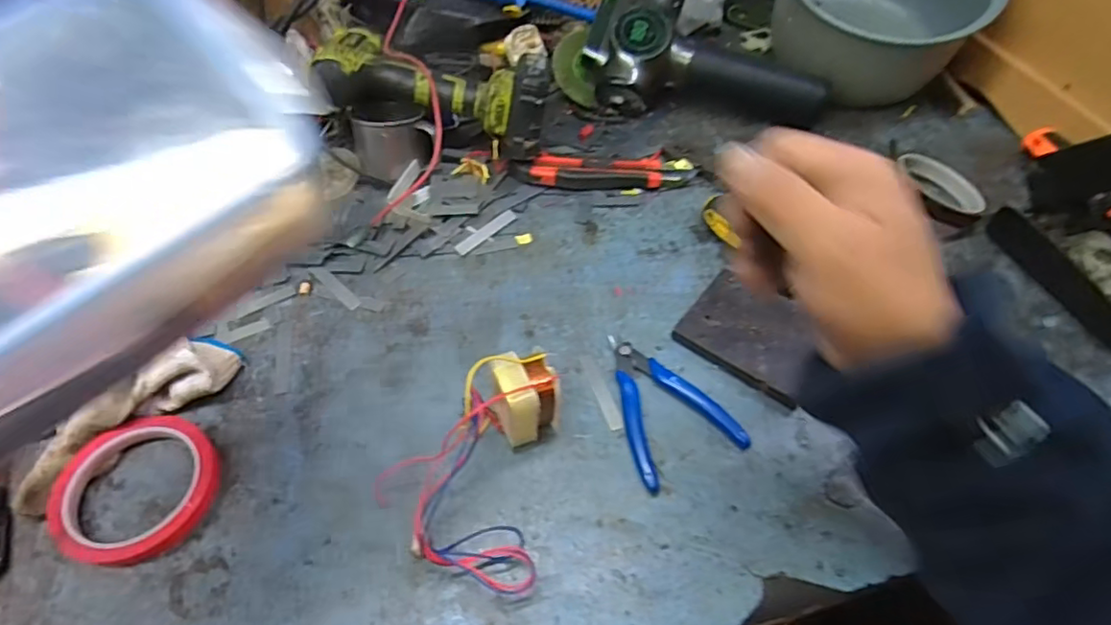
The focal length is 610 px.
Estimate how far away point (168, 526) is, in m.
0.40
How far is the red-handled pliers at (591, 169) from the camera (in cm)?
58.7
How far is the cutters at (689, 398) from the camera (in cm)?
44.2
